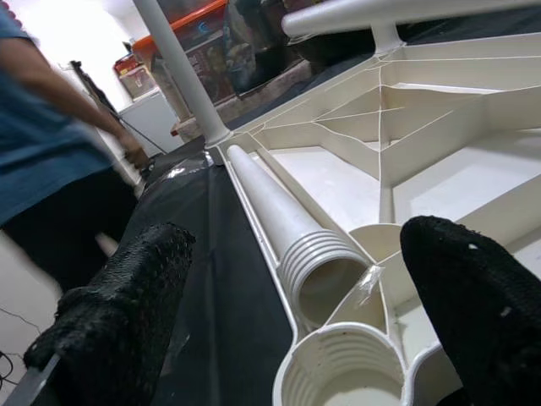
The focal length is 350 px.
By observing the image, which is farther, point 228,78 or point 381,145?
point 228,78

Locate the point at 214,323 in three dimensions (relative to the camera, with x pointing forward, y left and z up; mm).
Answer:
(246, 43, -84)

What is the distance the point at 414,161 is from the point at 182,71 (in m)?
0.40

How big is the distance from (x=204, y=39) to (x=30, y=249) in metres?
0.79

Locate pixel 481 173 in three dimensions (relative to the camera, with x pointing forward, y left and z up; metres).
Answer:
(0.254, -0.152, 0.023)

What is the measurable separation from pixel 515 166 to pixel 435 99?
0.11 meters

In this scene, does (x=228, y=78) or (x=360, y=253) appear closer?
(x=360, y=253)

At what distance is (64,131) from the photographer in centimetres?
100.4

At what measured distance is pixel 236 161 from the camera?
16.93 inches

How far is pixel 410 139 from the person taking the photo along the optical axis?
0.28 m

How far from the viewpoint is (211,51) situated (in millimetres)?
1089

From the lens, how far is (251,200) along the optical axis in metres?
0.32

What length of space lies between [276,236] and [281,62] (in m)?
1.05

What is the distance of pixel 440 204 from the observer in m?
0.25

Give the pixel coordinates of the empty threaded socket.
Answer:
[338,384]

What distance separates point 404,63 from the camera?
1.612 feet

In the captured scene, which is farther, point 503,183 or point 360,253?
point 503,183

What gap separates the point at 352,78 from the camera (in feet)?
1.78
